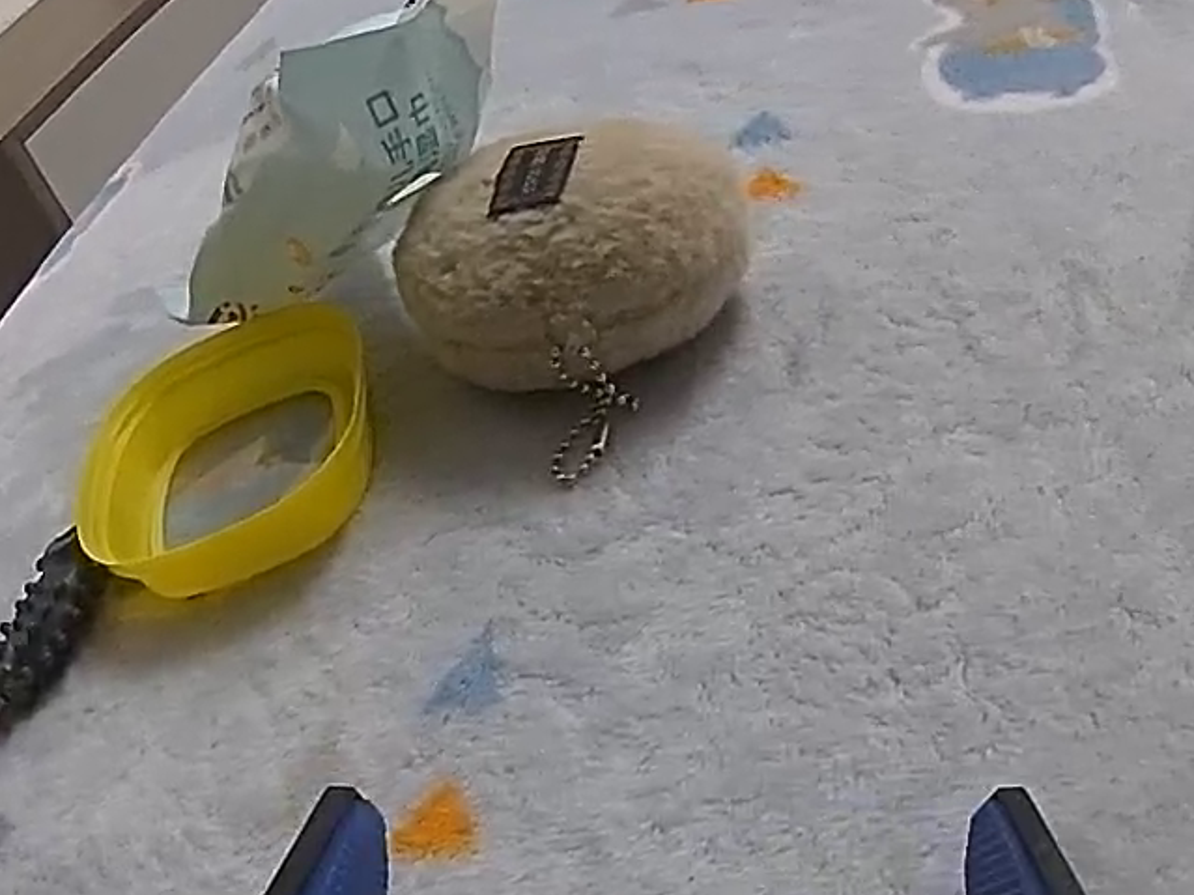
In a horizontally flipped copy of this photo, which side would the beige fuzzy ball be on compared with the yellow plastic lid, left or right? -> left
Suppose the beige fuzzy ball is pushed on its right side, camera view. Does it slide toward the yellow plastic lid? -> yes
